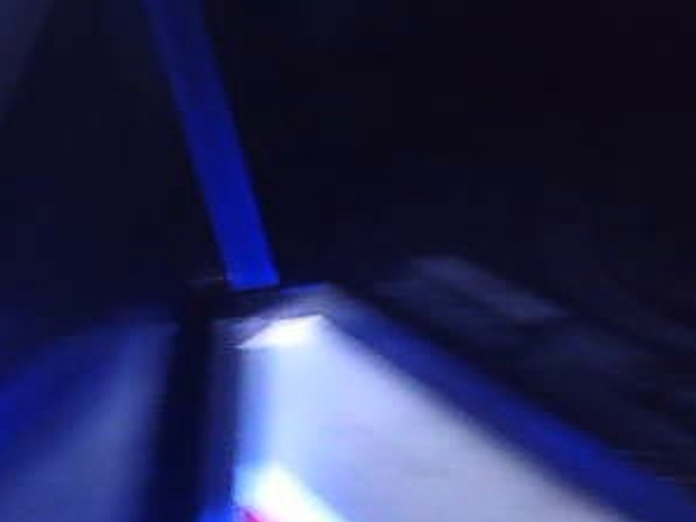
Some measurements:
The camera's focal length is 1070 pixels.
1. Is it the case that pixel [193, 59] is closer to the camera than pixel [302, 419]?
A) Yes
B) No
A
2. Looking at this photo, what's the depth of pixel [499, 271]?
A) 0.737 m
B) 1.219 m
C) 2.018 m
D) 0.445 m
D
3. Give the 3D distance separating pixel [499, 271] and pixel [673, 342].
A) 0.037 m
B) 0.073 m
B
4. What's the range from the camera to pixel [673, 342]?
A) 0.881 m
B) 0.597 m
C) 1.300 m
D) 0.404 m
D
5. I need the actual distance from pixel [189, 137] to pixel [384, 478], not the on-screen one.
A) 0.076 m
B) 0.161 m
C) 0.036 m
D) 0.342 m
B
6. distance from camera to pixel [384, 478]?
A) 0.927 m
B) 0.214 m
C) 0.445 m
C
